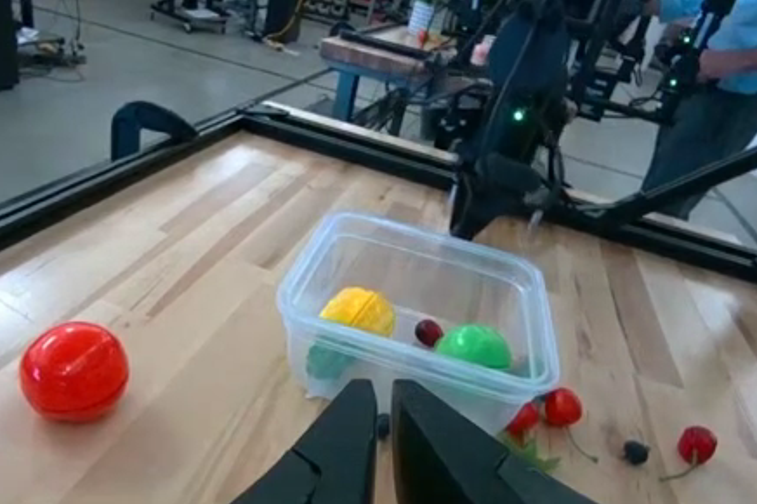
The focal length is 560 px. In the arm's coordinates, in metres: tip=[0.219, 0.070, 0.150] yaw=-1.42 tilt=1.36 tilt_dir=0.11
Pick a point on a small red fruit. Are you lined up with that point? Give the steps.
Small red fruit: at (427, 331)
Spot straight below the gripper: below the image
Gap right in the image ≈ 0.084 m
Gap up in the image ≈ 0.268 m
Image right, in the arm's axes = (cos(yaw), sin(yaw)) = (cos(-1.42), sin(-1.42)) = (0.150, -0.989)
Image up, in the arm's axes = (-sin(yaw), cos(yaw)) = (0.989, 0.150)
Move = gap right × image right + gap up × image up = 0.084 × (0.150, -0.989) + 0.268 × (0.989, 0.150) = (0.278, -0.043) m
Target = tip + move = (0.219, 0.070) + (0.278, -0.043) = (0.497, 0.027) m
Length of the move = √(0.278² + (-0.043)²) = 0.281 m
Lined up (within 0.02 m)? 0.281 ≥ 0.02, so no
